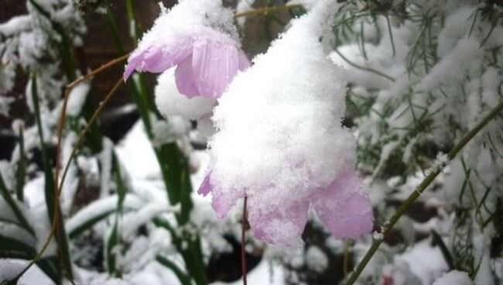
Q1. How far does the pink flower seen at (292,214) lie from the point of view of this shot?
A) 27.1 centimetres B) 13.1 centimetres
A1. A) 27.1 centimetres

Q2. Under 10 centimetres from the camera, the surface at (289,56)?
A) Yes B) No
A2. B) No

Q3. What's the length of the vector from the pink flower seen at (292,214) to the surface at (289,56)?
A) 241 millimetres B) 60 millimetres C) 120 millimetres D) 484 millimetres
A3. B) 60 millimetres

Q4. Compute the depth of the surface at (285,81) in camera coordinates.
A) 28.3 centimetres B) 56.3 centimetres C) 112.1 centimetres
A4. A) 28.3 centimetres

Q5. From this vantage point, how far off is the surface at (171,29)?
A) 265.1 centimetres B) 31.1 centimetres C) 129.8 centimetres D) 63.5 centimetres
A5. B) 31.1 centimetres

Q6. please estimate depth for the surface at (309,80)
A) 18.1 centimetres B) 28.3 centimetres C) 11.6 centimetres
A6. B) 28.3 centimetres

